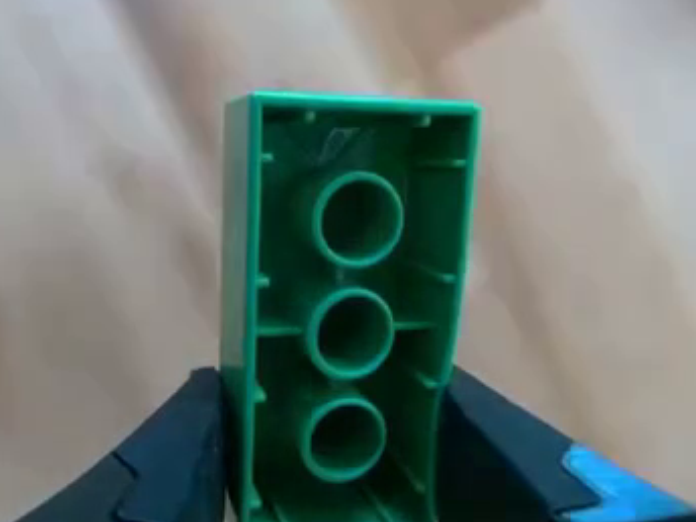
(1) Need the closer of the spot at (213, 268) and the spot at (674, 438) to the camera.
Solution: spot at (213, 268)
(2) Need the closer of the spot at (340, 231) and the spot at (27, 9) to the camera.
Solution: spot at (340, 231)
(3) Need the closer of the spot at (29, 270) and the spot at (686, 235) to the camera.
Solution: spot at (29, 270)
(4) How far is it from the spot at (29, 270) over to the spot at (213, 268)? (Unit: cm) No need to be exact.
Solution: 4
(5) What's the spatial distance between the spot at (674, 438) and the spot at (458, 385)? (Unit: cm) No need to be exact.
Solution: 10
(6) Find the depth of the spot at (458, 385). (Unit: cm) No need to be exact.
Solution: 10
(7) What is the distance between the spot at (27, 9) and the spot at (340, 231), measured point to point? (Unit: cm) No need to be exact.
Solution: 9
